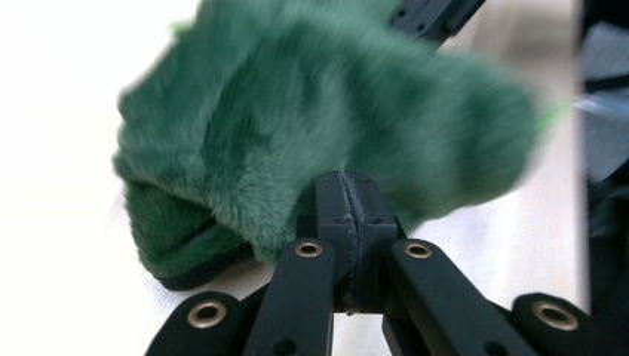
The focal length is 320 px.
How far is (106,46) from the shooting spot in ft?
0.62

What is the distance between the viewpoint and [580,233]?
0.17 metres

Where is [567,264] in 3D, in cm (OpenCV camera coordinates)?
(12.9, 4.4, 16.3)

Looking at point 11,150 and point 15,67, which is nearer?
point 11,150

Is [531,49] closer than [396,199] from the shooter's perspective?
No

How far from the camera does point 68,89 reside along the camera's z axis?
0.17 meters

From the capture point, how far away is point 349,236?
0.08 meters

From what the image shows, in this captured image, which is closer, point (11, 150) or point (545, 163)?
point (11, 150)

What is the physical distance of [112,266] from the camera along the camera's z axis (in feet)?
0.45

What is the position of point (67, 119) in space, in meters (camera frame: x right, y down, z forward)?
(-0.127, -0.030, 0.164)

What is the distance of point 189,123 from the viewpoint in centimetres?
12.2

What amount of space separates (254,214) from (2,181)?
133 millimetres

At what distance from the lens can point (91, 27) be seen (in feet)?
0.64

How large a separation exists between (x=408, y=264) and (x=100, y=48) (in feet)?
0.70

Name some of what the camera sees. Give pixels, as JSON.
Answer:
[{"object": "green plush toy", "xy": [312, 125]}]

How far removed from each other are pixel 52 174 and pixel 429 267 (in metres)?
0.17

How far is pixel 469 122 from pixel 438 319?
6.7cm

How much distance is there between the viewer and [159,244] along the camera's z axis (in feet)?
0.37
